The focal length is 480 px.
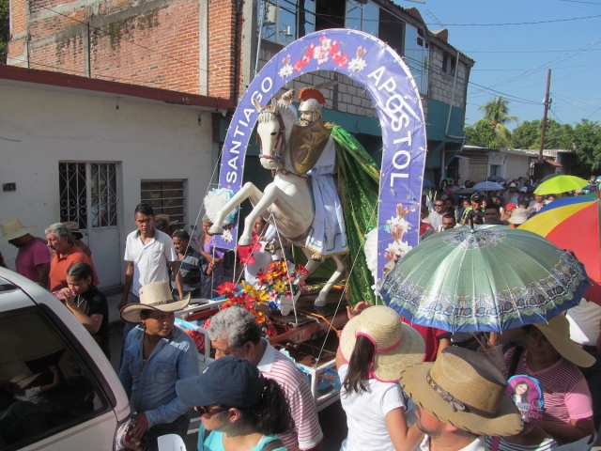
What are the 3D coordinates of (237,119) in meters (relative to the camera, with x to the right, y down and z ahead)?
(-0.82, -1.37, 6.17)

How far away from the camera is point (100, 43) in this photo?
11.6 m

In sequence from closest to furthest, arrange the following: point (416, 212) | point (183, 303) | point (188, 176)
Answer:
point (183, 303)
point (416, 212)
point (188, 176)

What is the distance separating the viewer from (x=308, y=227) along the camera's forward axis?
4980 mm

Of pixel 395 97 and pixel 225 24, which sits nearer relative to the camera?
pixel 395 97

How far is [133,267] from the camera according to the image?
190 inches

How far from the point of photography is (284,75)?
5.47 m

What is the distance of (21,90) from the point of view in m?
6.46

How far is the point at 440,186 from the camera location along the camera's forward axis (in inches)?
656

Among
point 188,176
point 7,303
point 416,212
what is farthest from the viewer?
point 188,176

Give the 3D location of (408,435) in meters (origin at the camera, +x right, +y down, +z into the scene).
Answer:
(0.44, 0.86, 1.95)

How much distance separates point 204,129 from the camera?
9008 mm

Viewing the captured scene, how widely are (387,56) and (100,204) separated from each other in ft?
17.5

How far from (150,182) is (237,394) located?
7265 millimetres

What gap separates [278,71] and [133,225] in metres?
3.97

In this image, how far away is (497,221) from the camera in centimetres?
589

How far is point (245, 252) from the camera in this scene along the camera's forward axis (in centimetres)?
519

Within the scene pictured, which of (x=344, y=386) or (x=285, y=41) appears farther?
(x=285, y=41)

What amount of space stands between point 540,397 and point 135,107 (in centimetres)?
746

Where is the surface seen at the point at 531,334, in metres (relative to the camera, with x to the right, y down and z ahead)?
(1.18, 0.55, 2.42)

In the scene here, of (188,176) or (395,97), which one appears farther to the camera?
(188,176)

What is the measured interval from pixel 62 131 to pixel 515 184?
65.6 ft

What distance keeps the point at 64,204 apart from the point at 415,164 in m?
5.56
